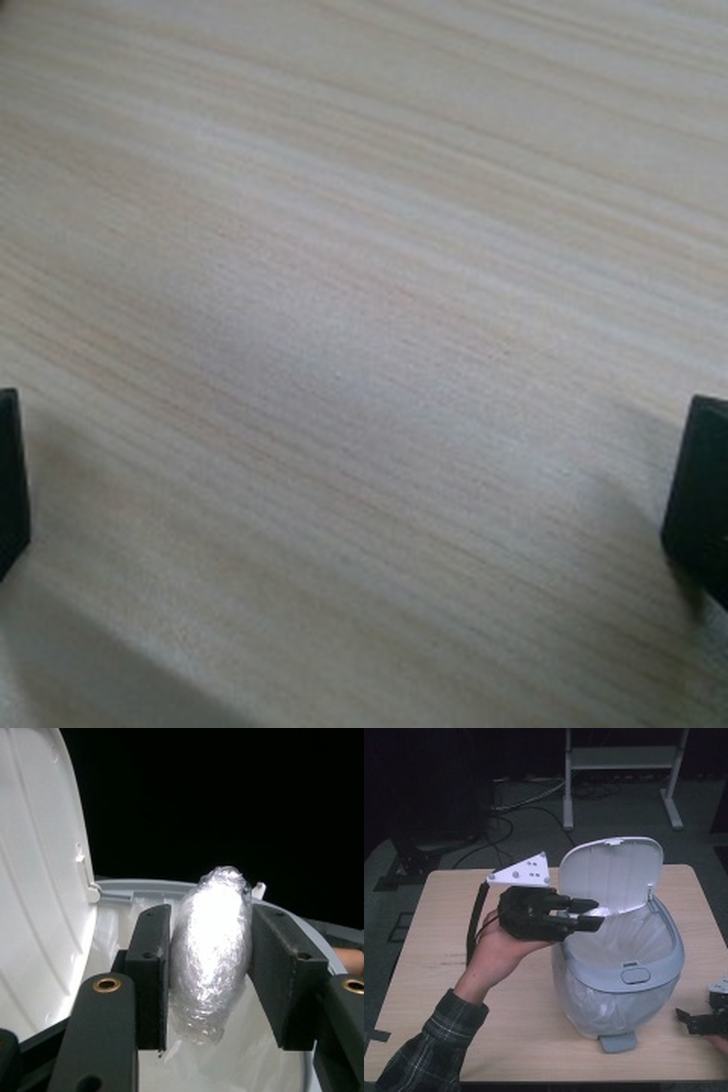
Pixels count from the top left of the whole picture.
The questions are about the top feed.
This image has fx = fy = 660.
For this photo, is the surface at 671,301 or the surface at 356,529 closer to the camera? Use a full sentence.
Between the surface at 356,529 and the surface at 671,301, the nearer to the camera turns out to be the surface at 356,529.
Work out how far the surface at 132,556 is from the surface at 225,481. Use a full sentence.
Going straight from the surface at 132,556 to the surface at 225,481 covers 1.8 centimetres.
Distance between the surface at 356,529 and the surface at 720,450 please
Use a full sentence.
The direct distance between the surface at 356,529 and the surface at 720,450 works out to 4.9 centimetres.
What is the depth value of the surface at 132,556? Use a full sentence.
Looking through the camera, the surface at 132,556 is about 9.6 centimetres away.
The surface at 493,389 or the surface at 720,450, farther from camera? Use a full sentence.
Of the pair the surface at 493,389 and the surface at 720,450, the one farther out is the surface at 493,389.
What is the distance between the camera and the surface at 705,417? Use a full sentence.
From the lens, the surface at 705,417 is about 8.3 centimetres away.
